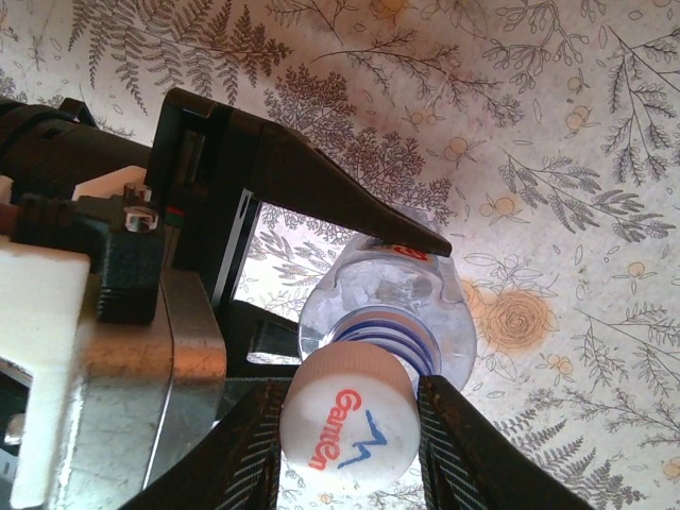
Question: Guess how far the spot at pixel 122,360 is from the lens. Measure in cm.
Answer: 8.1 cm.

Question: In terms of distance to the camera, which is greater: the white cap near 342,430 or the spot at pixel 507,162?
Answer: The spot at pixel 507,162.

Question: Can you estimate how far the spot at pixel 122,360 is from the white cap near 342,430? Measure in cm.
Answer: 4.7 cm.

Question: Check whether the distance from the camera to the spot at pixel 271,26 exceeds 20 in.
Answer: No.

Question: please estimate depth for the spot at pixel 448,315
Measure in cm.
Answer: 12.5 cm.

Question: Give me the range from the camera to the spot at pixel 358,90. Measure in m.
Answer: 0.255 m.

